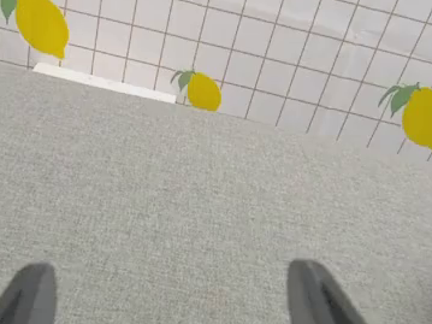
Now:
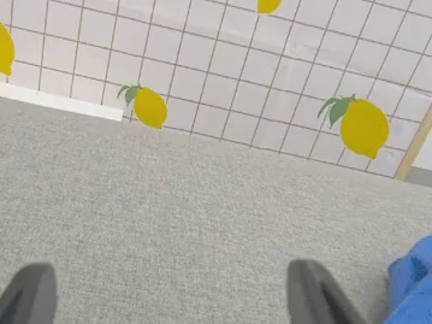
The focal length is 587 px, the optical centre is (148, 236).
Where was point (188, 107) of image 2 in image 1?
[242, 94]
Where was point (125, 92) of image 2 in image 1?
[179, 77]
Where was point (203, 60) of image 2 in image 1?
[261, 45]
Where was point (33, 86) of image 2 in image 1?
[85, 69]
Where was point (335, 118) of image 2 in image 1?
[396, 107]
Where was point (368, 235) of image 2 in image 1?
out of view
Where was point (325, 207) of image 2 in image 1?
[410, 202]
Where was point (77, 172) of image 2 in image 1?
[149, 159]
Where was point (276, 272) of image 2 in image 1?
[365, 271]
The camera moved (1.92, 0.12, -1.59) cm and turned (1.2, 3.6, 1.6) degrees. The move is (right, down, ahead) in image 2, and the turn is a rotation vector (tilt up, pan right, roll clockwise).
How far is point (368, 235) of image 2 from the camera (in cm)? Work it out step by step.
In image 1: out of view, so can't triangulate
Estimated depth ≈ 33.9 cm
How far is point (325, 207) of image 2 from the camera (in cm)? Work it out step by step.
In image 1: (410, 202)
Lens distortion: small
With the camera's turn undone = (410, 202) rotated by (-1.2, -3.6, -1.6) degrees = (366, 208)
Disparity in x = 366 - 325 = 41 px
Pixels from centre = 366 - 148 = 218 px
Depth = (focal length · move right - pixels from centre · move ahead) / disparity = (587 · 1.92 - 218 · (-1.59)) / 41 = (1127.04 - (-346.62)) / 41 = 1473.66 / 41 = 35.9 cm
